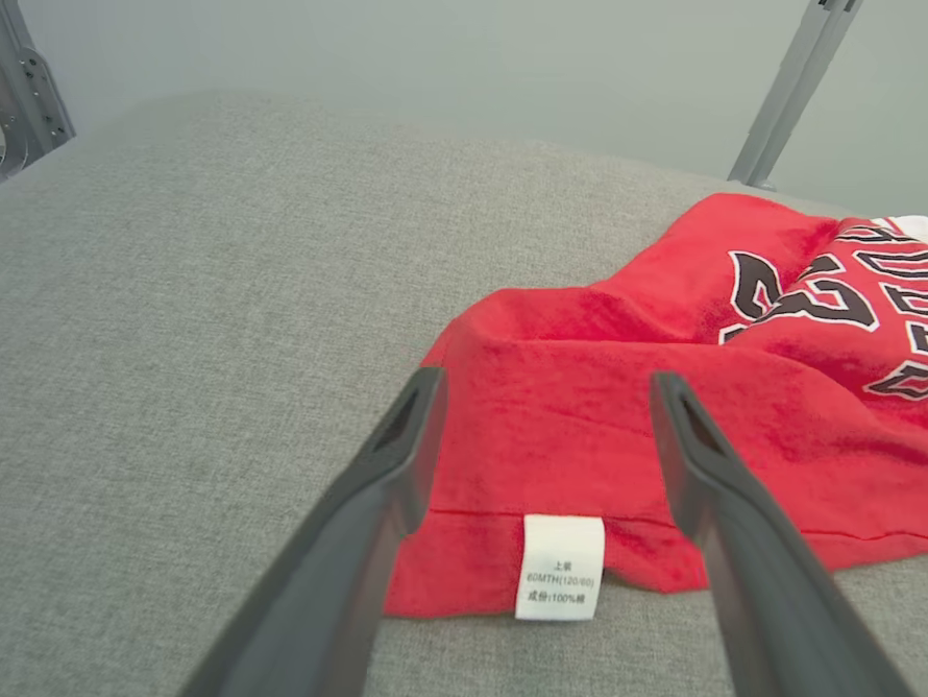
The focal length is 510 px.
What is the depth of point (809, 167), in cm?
71.3
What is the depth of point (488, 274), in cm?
25.7
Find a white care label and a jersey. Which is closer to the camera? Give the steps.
White care label: pixel (563, 538), depth ≈ 15.4 cm
Jersey: pixel (864, 387), depth ≈ 21.9 cm
Compare the depths: 15.4 < 21.9
Closer to the camera: white care label
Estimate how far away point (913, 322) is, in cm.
23.0
